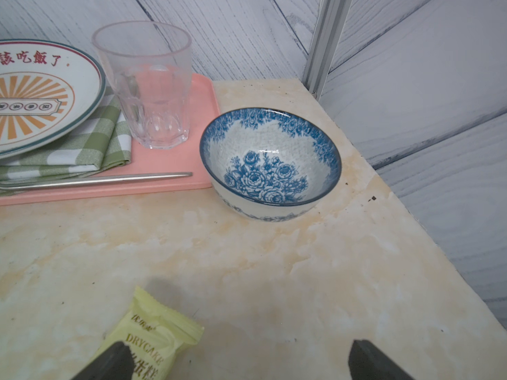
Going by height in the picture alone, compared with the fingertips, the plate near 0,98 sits higher.
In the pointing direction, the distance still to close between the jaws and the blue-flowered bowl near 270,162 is 16.2 cm.
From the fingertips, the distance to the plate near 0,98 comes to 34.8 cm.
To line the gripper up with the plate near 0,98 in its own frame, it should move 26.9 cm left and 7.6 cm up.
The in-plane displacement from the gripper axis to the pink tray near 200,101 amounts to 6.7 cm left and 6.8 cm up.
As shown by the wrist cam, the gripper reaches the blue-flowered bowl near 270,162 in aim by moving up.
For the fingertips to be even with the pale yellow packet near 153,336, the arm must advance 2.6 cm.
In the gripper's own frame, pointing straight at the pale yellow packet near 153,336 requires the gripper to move down.
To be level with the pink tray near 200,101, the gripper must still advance 28.0 cm.
